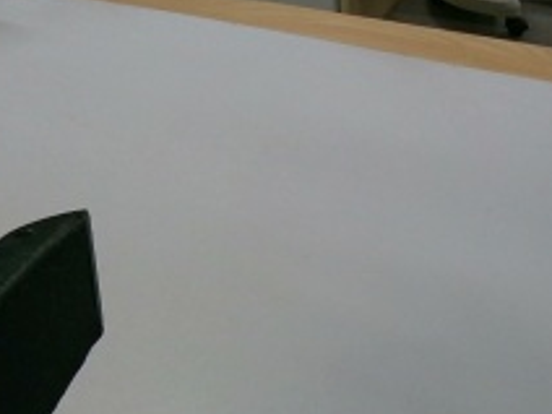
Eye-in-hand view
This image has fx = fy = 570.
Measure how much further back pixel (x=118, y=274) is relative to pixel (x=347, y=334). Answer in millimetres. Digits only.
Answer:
42
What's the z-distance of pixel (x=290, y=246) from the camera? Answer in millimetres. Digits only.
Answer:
297
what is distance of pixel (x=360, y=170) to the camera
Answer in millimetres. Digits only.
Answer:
337
